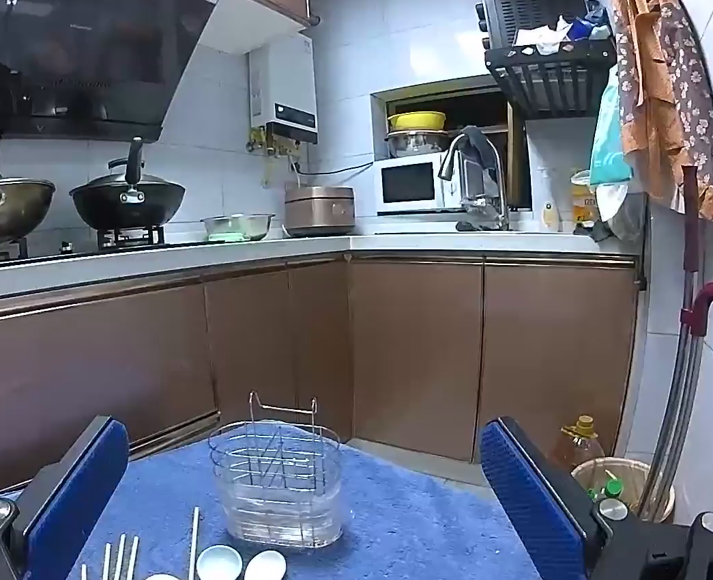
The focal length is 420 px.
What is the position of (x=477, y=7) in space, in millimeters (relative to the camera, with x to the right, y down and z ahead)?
(425, -917, 1112)

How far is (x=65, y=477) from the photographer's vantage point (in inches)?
2.77

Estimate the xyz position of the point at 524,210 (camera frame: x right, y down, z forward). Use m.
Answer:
(0.682, -0.317, 1.581)

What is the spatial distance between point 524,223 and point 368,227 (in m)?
0.72

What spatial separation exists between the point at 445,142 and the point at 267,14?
3.130ft

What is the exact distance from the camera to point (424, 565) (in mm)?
389

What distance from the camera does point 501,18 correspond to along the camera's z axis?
3.513 ft

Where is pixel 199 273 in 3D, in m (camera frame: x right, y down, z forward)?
(-0.337, -0.036, 0.862)

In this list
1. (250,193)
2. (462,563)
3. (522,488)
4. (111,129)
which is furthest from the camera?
(250,193)

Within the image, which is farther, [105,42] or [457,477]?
[457,477]

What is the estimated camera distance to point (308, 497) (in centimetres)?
40.6

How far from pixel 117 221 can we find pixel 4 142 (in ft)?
1.62

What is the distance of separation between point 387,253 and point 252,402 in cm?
61.1

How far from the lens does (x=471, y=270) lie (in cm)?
117.6

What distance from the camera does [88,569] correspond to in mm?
323

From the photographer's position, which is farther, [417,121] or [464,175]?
[417,121]

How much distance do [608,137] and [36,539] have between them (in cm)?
103.3

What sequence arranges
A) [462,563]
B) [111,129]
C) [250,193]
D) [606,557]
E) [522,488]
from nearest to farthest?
[606,557], [522,488], [462,563], [111,129], [250,193]

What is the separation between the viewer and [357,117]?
1.90 m

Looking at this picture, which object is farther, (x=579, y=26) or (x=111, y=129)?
(x=111, y=129)

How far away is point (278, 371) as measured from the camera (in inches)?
43.43

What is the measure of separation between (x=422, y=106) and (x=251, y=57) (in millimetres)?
836

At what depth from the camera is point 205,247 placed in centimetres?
86.0
